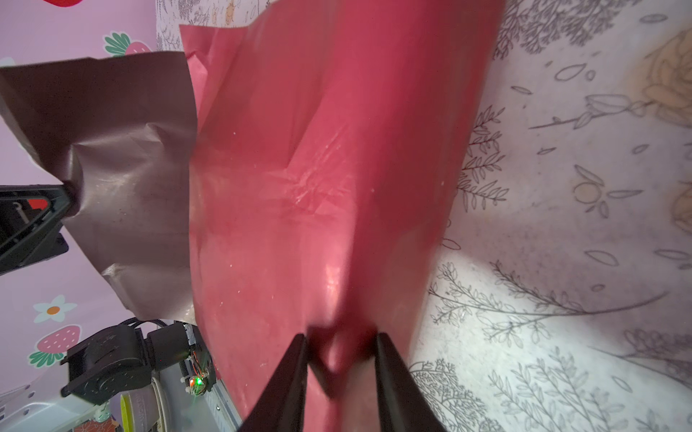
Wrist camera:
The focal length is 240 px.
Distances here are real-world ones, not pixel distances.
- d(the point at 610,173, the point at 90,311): 0.91 m
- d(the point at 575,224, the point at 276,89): 0.13 m
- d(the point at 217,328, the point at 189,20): 0.42 m
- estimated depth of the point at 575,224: 0.10 m
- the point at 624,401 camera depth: 0.09 m
